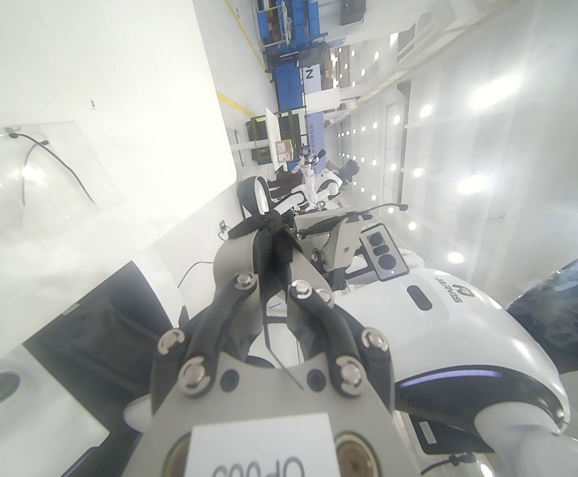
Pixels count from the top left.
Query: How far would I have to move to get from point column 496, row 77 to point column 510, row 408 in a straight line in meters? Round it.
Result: Measured point to point, point column 496, row 77 and point column 510, row 408 are 5.5 metres apart.
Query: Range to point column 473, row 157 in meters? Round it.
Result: The depth of point column 473, row 157 is 3.9 metres.
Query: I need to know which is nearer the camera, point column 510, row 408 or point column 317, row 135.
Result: Of point column 510, row 408 and point column 317, row 135, the camera is closer to point column 510, row 408.
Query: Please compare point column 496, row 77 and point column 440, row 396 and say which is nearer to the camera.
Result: From the camera's viewpoint, the closer of point column 496, row 77 and point column 440, row 396 is point column 440, row 396.
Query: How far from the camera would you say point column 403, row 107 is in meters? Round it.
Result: Seen from the camera, point column 403, row 107 lies at a depth of 5.4 metres.
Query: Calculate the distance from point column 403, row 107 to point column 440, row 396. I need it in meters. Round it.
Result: Point column 440, row 396 lies at a distance from point column 403, row 107 of about 7.0 metres.
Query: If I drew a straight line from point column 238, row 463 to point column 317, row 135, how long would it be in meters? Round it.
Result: The segment joining point column 238, row 463 and point column 317, row 135 has a length of 6.8 metres.
